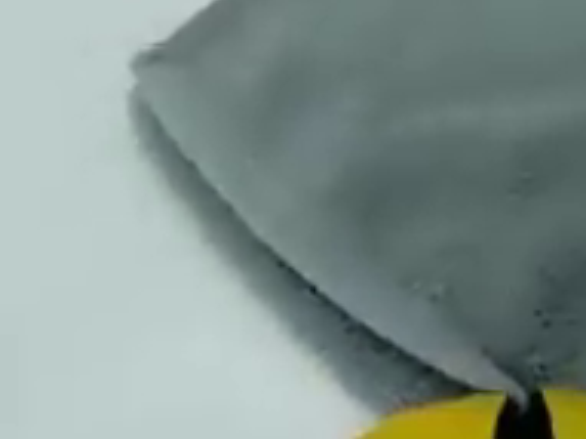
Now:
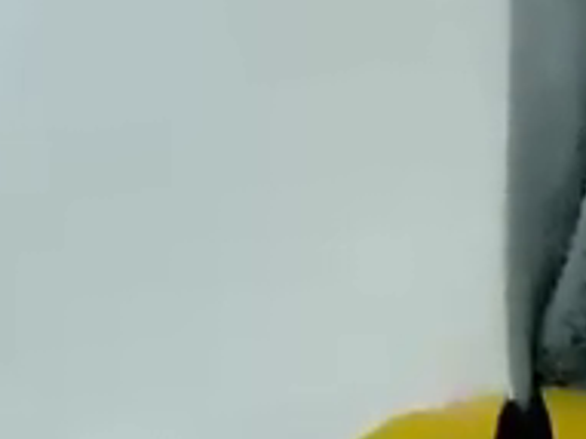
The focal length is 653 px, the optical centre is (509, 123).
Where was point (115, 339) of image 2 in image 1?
out of view
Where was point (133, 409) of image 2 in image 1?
out of view
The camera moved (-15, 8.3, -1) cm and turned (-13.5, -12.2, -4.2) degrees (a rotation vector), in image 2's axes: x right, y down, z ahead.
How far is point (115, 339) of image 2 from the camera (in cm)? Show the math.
Match in image 1: out of view, so can't triangulate
Depth ~ 15.4 cm
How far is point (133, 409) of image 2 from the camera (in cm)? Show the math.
Match in image 1: out of view, so can't triangulate
Depth ~ 14.2 cm
